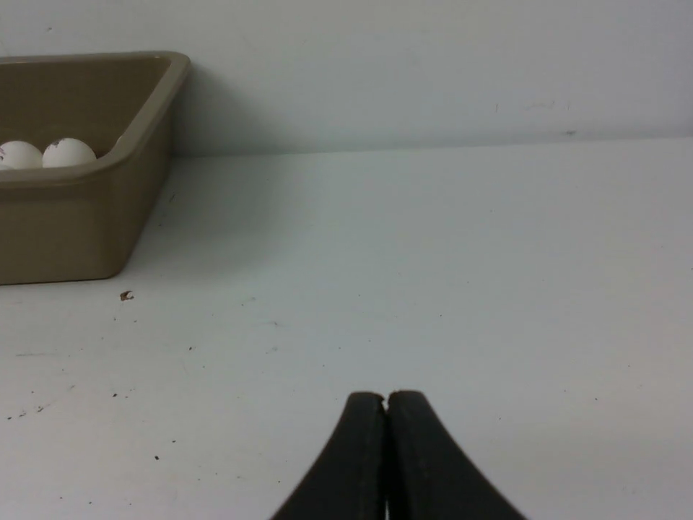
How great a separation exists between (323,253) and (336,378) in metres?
0.122

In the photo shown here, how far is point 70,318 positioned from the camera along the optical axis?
397 millimetres

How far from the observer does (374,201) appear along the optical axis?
0.501 m

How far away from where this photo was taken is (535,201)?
0.489 m

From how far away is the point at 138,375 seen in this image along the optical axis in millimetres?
350

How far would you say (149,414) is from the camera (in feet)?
1.071

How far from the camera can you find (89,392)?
0.343m

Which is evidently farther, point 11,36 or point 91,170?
point 11,36

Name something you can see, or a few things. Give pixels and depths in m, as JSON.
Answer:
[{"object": "bin", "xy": [19, 232], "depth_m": 0.399}]

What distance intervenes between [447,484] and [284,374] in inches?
10.62

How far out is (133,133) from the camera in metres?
0.405

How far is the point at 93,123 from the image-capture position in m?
0.555

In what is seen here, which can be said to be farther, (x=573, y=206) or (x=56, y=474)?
(x=573, y=206)

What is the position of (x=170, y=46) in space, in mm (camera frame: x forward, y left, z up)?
(540, 143, 173)

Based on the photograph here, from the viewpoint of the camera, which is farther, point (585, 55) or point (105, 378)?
point (585, 55)

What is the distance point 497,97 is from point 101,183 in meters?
0.340

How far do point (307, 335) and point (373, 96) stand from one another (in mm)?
266

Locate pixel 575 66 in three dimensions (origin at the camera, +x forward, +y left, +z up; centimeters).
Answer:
(54.8, -19.2, 16.2)
